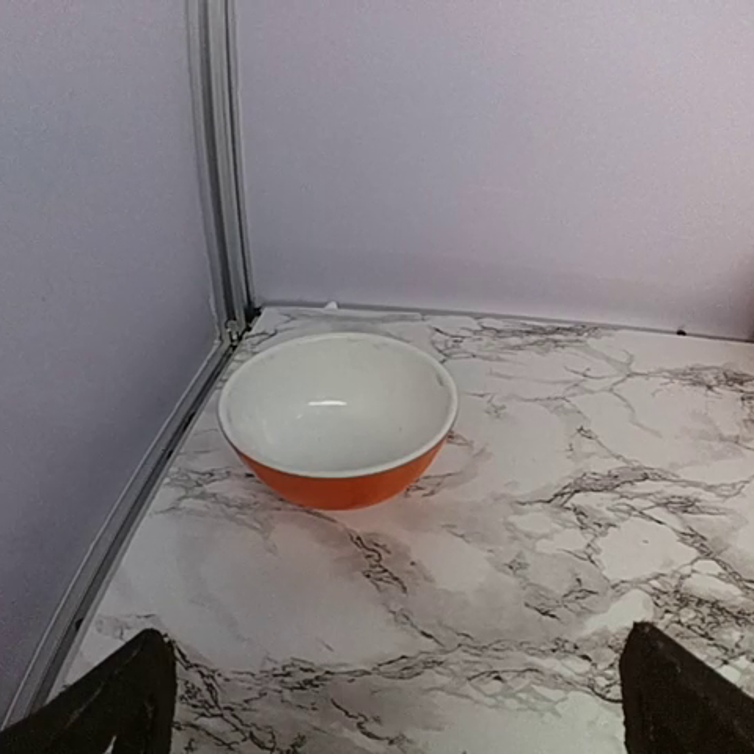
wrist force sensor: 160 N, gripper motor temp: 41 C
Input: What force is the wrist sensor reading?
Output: 160 N
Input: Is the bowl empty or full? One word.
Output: Empty
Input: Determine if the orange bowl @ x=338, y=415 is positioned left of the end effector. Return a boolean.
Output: True
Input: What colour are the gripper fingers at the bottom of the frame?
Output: Black or very dark
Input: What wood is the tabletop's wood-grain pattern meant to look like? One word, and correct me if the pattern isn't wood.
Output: Marble
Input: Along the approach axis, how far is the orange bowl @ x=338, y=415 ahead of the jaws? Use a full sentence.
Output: Along the gripper's pointing direction, the orange bowl @ x=338, y=415 lies ahead of the fingertips by 20.3 cm.
